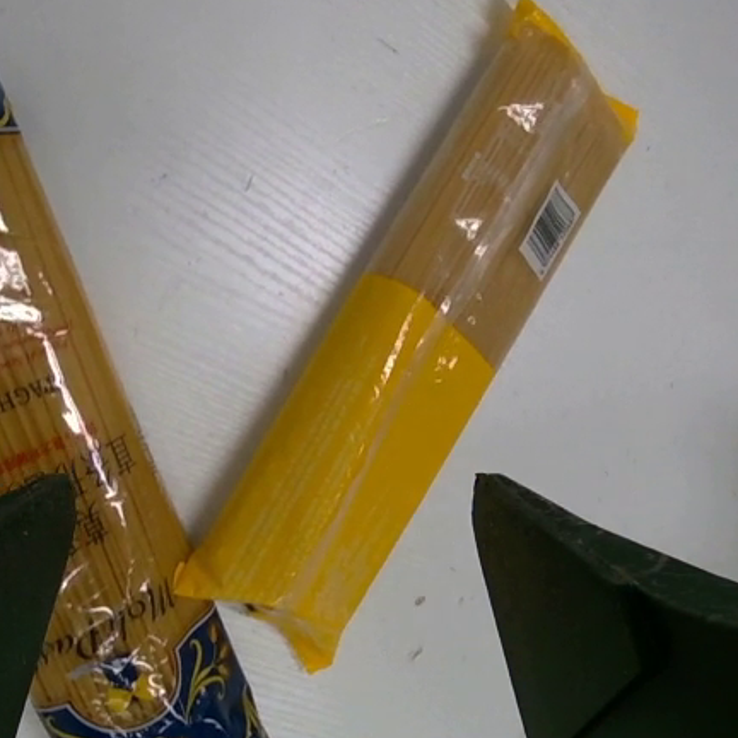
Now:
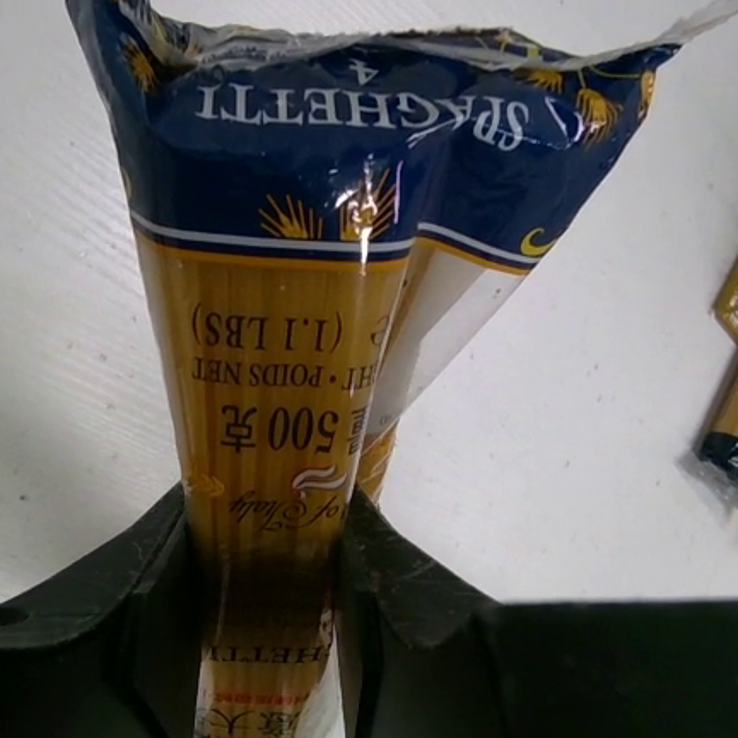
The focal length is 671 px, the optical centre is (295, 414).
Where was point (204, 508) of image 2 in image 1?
on the gripper
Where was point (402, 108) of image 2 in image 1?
moved
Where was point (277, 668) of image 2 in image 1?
moved
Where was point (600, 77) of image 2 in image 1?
moved
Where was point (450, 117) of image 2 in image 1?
moved
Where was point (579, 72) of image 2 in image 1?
moved
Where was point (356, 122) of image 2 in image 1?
moved
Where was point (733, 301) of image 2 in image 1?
out of view
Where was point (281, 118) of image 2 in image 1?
moved
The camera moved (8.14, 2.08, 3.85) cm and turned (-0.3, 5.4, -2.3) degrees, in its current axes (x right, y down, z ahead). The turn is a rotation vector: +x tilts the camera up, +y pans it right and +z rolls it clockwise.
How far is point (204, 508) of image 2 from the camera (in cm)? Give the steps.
Match in image 1: it moves with the camera, so can't triangulate
Estimated depth ~ 10.2 cm
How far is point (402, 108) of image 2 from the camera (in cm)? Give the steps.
Match in image 1: it moved, so can't triangulate
Estimated depth ~ 7.7 cm
